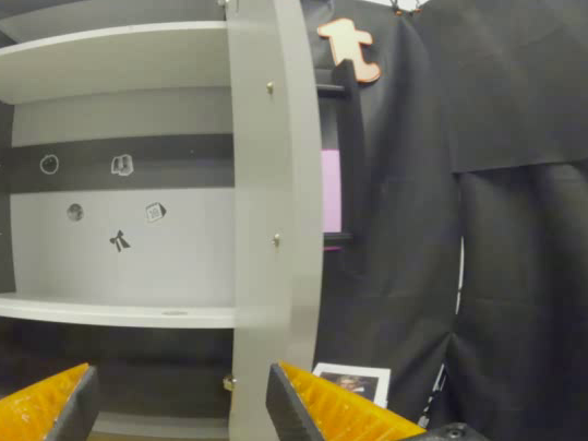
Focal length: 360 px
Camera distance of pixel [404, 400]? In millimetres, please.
1118 mm

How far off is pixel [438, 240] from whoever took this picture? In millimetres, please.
1073 mm

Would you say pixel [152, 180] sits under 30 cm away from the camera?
nope

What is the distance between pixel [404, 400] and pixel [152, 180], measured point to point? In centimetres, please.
120.6 cm

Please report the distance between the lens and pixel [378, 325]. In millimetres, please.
1048 mm

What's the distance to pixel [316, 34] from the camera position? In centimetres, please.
100.2 cm

